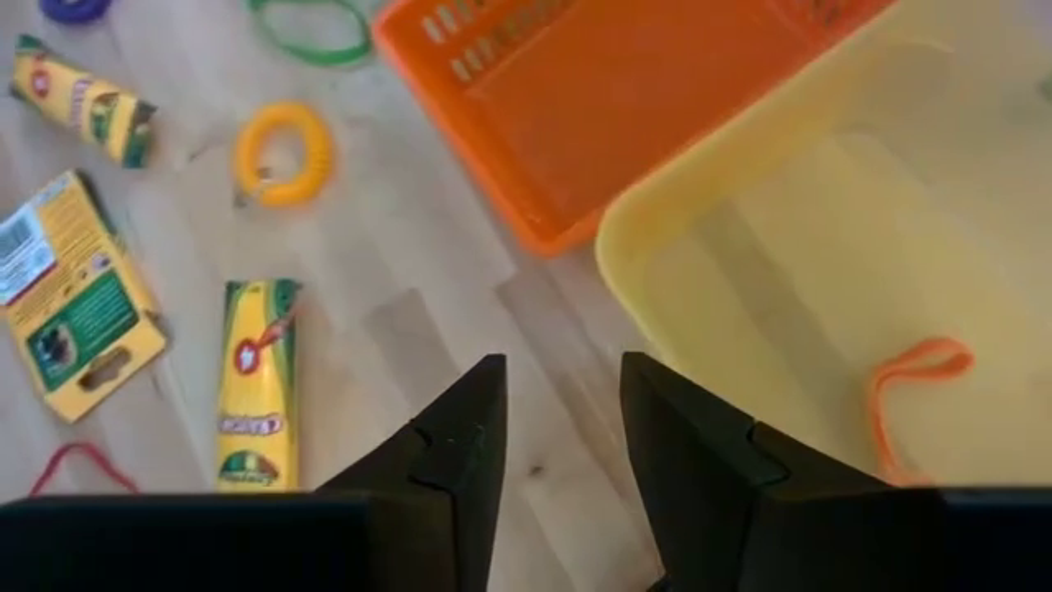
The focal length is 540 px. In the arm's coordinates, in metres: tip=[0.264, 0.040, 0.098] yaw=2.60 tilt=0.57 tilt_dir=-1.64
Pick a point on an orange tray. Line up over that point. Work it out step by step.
Orange tray: at (571, 87)
Spot straight below the gripper: (626, 376)
Gap right in the picture ≈ -0.019 m
Gap up in the picture ≈ 0.121 m
Picture right, in the arm's axes = (cos(yaw), sin(yaw)) = (cos(2.60), sin(2.60)) = (-0.857, 0.516)
Picture up, in the arm's axes = (-sin(yaw), cos(yaw)) = (-0.516, -0.857)
Move = gap right × picture right + gap up × picture up = -0.019 × (-0.857, 0.516) + 0.121 × (-0.516, -0.857) = (-0.046, -0.114) m
New position = tip + move = (0.264, 0.040) + (-0.046, -0.114) = (0.218, -0.074) m
Distance to move = √((-0.046)² + (-0.114)²) = 0.123 m
Lined up before moving (within 0.02 m)? 0.123 ≥ 0.02, so no
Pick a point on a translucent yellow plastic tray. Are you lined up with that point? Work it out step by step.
Translucent yellow plastic tray: at (834, 237)
Spot straight below the gripper: (626, 376)
Gap right in the picture ≈ 0.078 m
Gap up in the picture ≈ 0.052 m
Picture right, in the arm's axes = (cos(yaw), sin(yaw)) = (cos(2.60), sin(2.60)) = (-0.857, 0.516)
Picture up, in the arm's axes = (-sin(yaw), cos(yaw)) = (-0.516, -0.857)
Move = gap right × picture right + gap up × picture up = 0.078 × (-0.857, 0.516) + 0.052 × (-0.516, -0.857) = (-0.094, -0.004) m
New position = tip + move = (0.264, 0.040) + (-0.094, -0.004) = (0.170, 0.036) m
Distance to move = √((-0.094)² + (-0.004)²) = 0.094 m
Lined up (within 0.02 m)? 0.094 ≥ 0.02, so no
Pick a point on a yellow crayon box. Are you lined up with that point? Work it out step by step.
Yellow crayon box: at (257, 388)
Spot straight below the gripper: (626, 376)
Gap right in the picture ≈ -0.150 m
Gap up in the picture ≈ -0.006 m
Picture right, in the arm's axes = (cos(yaw), sin(yaw)) = (cos(2.60), sin(2.60)) = (-0.857, 0.516)
Picture up, in the arm's axes = (-sin(yaw), cos(yaw)) = (-0.516, -0.857)
Move = gap right × picture right + gap up × picture up = -0.150 × (-0.857, 0.516) + (-0.006) × (-0.516, -0.857) = (0.132, -0.072) m
New position = tip + move = (0.264, 0.040) + (0.132, -0.072) = (0.396, -0.032) m
Distance to move = √(0.132² + (-0.072)²) = 0.150 m
Lined up (within 0.02 m)? 0.150 ≥ 0.02, so no
